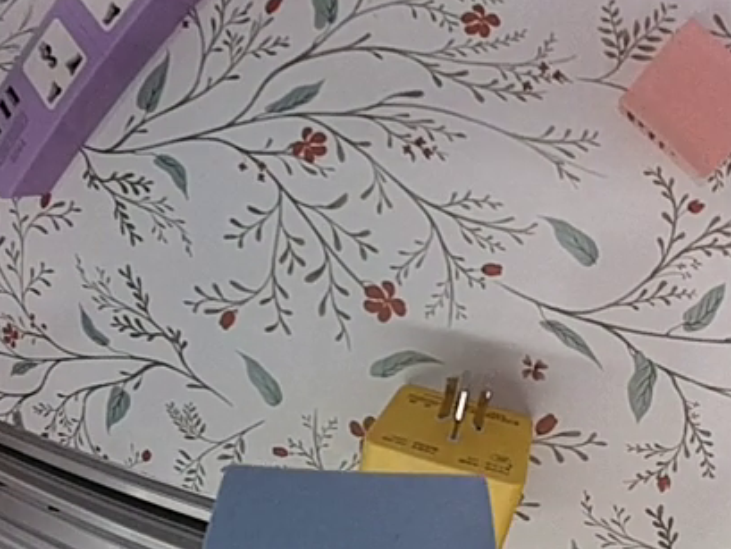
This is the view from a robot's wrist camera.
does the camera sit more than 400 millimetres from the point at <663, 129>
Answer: No
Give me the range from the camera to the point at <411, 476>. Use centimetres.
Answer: Around 9.2 centimetres.
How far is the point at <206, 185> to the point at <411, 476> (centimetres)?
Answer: They're about 21.5 centimetres apart.
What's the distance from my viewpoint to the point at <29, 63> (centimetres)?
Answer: Around 26.1 centimetres.
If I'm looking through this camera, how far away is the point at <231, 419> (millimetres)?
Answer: 296 millimetres or so.
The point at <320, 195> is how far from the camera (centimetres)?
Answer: About 26.0 centimetres from the camera.
